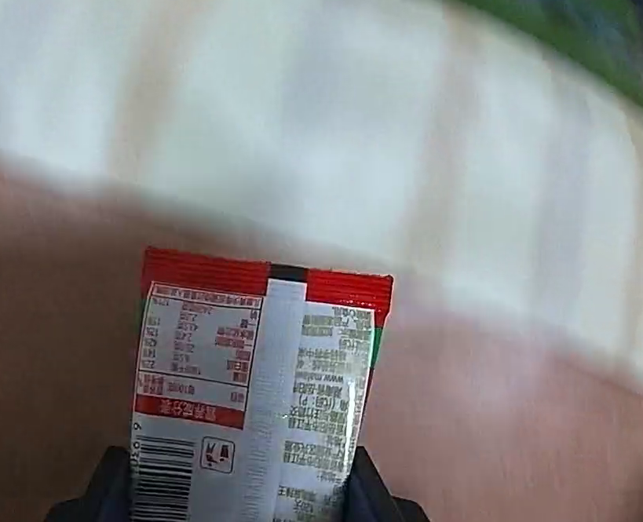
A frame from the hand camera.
Question: camera to the point at (424, 352) distance pls
Use m. Just the number.
Answer: 0.147

Question: In this picture, how far from the camera is the point at (191, 31) (m)? Just the number.
Answer: 0.148

Question: Range to the point at (454, 444) (m)? Just the number.
Answer: 0.144

